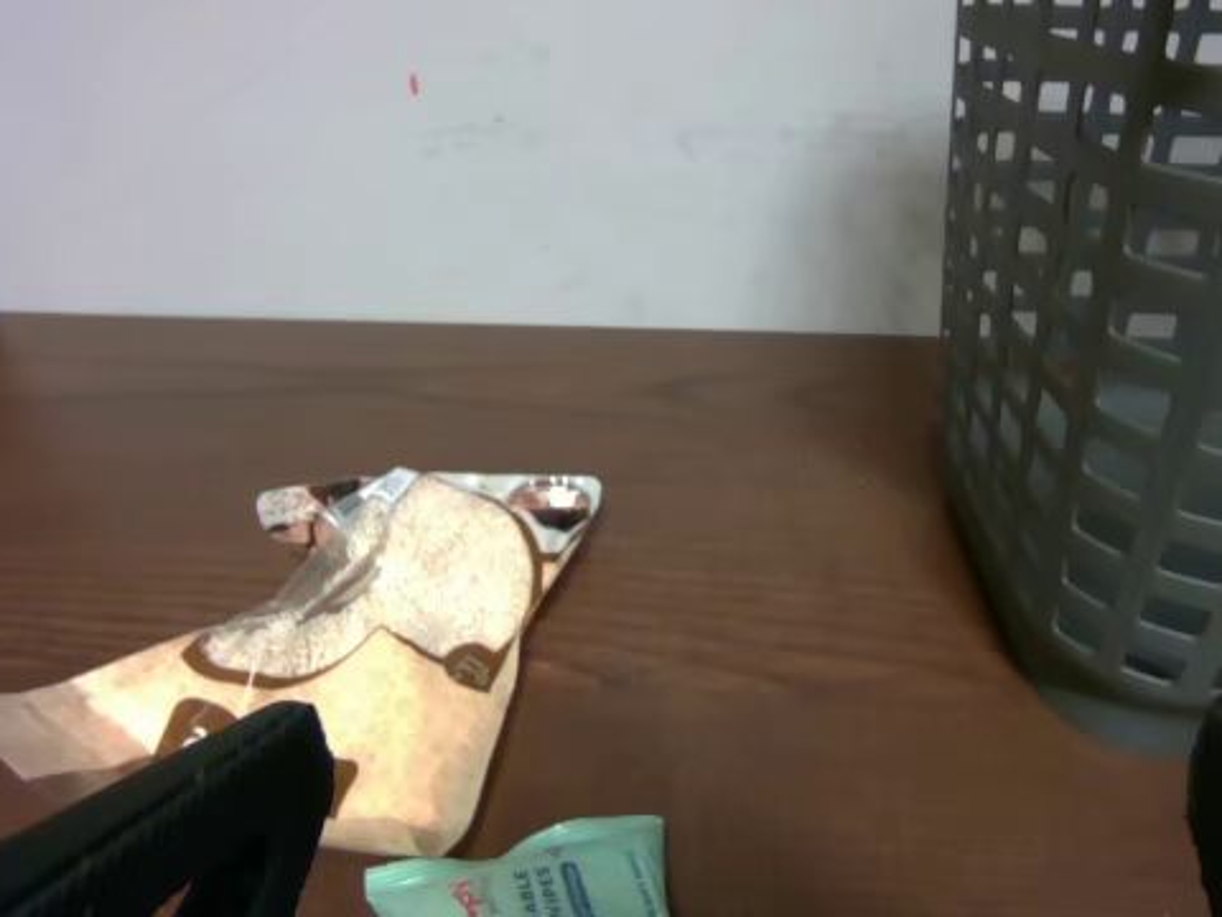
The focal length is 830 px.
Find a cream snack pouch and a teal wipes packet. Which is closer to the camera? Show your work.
Cream snack pouch: at (383, 640), depth ≈ 31.0 cm
Teal wipes packet: at (579, 869), depth ≈ 22.6 cm
Comparison: 22.6 < 31.0
Answer: teal wipes packet
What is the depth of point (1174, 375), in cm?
21.2
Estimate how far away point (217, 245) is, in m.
0.593
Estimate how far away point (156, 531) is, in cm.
40.2
